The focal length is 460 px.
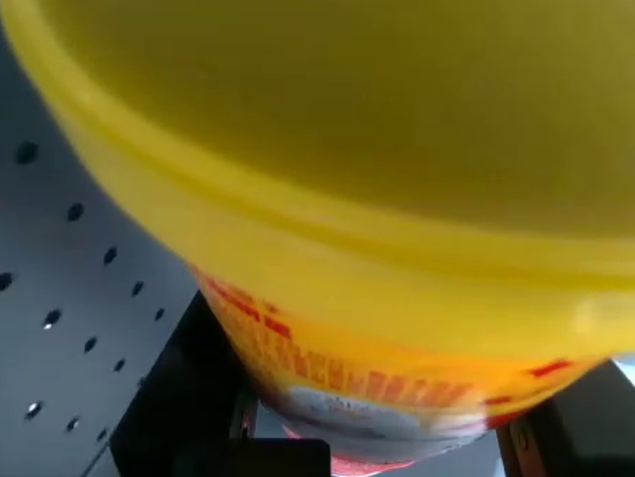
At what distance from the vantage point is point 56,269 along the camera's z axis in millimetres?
124

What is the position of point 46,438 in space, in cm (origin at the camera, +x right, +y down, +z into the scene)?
(-8.7, 6.4, 14.7)

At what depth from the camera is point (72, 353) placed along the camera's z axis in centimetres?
14.2

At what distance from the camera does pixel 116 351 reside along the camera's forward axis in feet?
0.53

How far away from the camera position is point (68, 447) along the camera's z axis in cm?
15.9

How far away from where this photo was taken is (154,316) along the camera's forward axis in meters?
0.18

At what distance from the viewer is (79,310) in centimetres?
13.7

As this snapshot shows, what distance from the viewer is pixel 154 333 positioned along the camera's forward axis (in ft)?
0.59

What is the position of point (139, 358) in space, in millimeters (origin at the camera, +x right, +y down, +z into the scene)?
(-69, 46, 178)

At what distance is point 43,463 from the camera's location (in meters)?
0.15

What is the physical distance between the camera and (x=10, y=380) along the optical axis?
125 millimetres

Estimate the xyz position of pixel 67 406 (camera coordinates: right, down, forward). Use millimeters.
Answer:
(-81, 55, 149)
